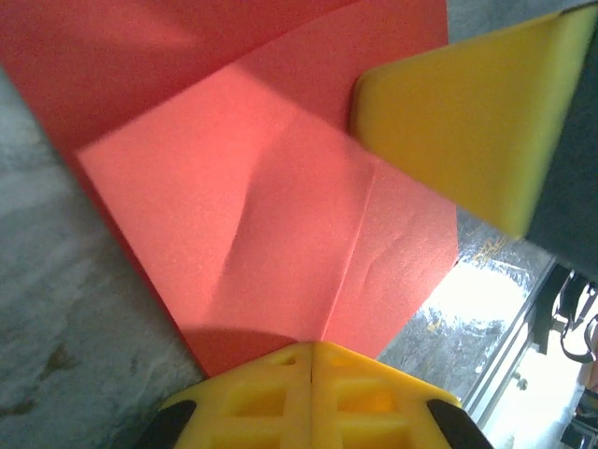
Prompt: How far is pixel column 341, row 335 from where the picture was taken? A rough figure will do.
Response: approximately 100 millimeters

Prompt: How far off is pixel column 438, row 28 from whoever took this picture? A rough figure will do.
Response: approximately 96 millimeters

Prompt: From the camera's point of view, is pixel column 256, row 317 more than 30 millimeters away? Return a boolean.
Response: true

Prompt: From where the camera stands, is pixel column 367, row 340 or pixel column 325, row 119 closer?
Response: pixel column 325, row 119

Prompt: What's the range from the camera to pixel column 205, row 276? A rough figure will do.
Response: approximately 66 millimeters

